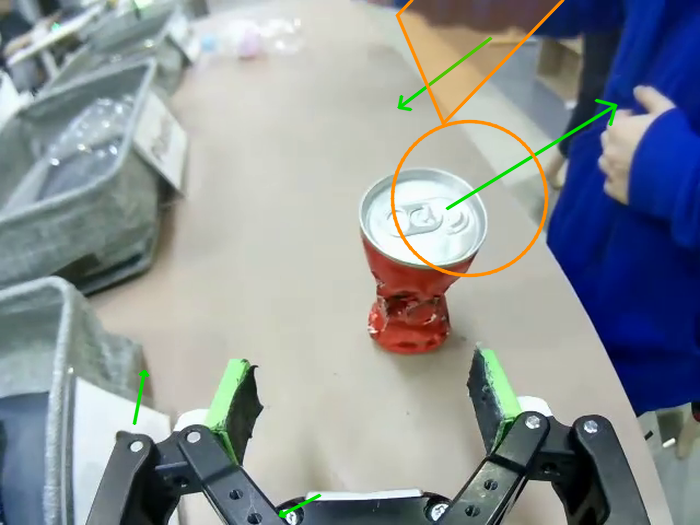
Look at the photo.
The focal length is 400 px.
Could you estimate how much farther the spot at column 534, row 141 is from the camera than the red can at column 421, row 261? 155.7 cm
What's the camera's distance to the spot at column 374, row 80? 47.1 cm
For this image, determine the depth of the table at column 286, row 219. 33.0 cm
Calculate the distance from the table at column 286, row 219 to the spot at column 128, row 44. 63.0 cm
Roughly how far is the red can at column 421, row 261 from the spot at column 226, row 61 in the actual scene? 59.1 cm
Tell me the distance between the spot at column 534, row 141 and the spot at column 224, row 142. 170.2 cm
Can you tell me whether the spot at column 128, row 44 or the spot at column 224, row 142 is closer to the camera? the spot at column 224, row 142
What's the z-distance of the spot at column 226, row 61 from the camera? 57.1 cm
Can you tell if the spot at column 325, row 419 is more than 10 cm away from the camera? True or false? true
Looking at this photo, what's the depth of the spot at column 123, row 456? 8.2 cm
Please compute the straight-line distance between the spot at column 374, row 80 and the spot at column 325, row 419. 41.4 cm
